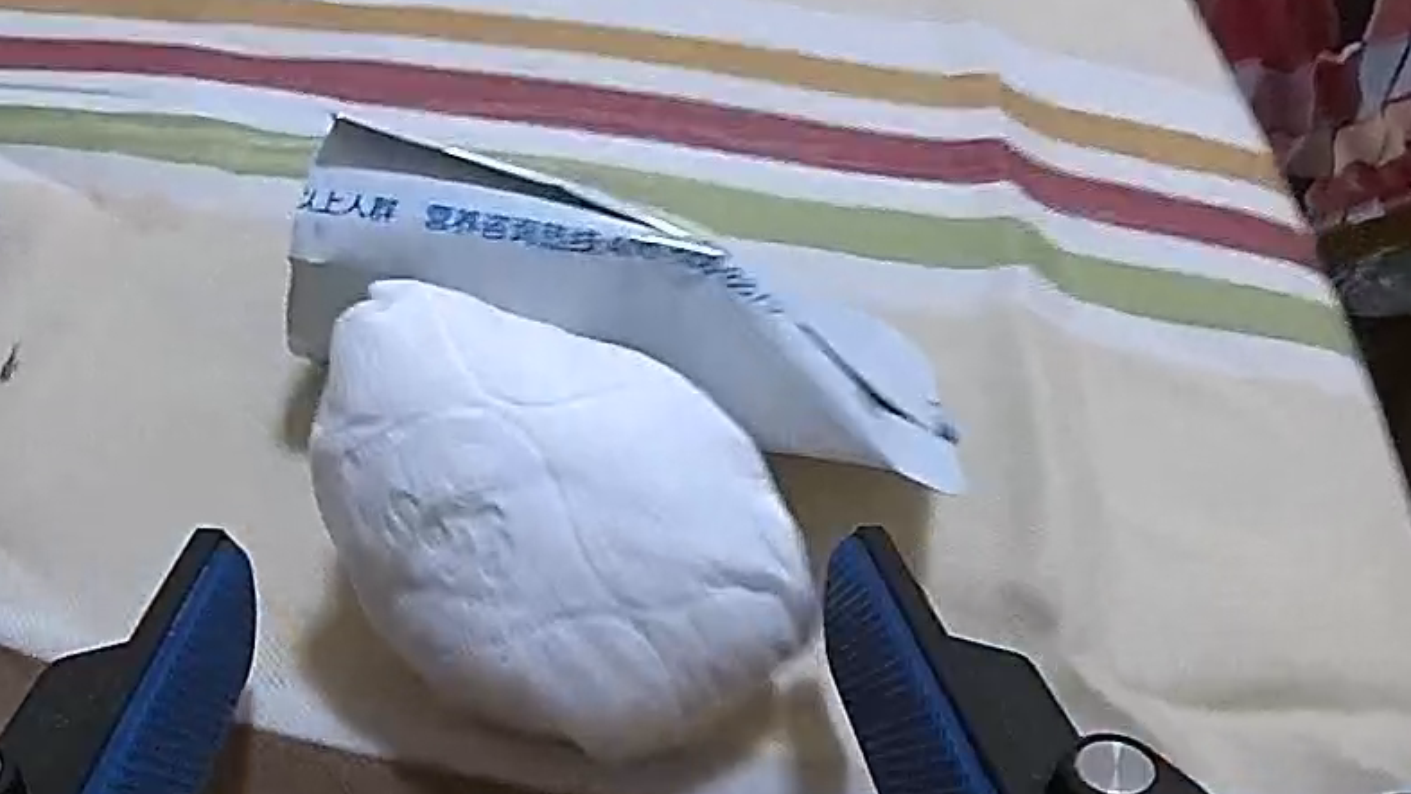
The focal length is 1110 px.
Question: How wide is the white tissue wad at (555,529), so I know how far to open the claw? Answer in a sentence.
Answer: I'd say 2 inches.

